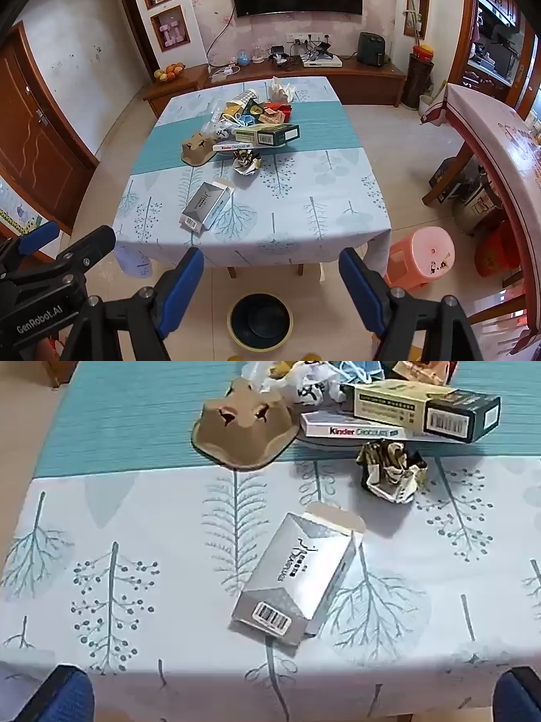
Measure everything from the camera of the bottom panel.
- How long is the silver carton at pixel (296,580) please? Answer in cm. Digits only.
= 11.7
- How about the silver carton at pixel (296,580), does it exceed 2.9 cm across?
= yes
